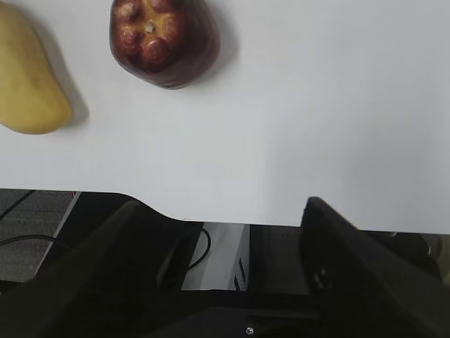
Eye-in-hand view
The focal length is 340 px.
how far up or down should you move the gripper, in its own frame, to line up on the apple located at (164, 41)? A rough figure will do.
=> In the end effector's frame, the vertical correction needed to align with the apple located at (164, 41) is 5cm up.
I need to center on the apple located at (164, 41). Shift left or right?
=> To grasp the apple located at (164, 41), the jaws have to slide left.
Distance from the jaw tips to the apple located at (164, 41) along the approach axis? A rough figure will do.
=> The approach-axis offset between the TCP and the apple located at (164, 41) is 10cm.
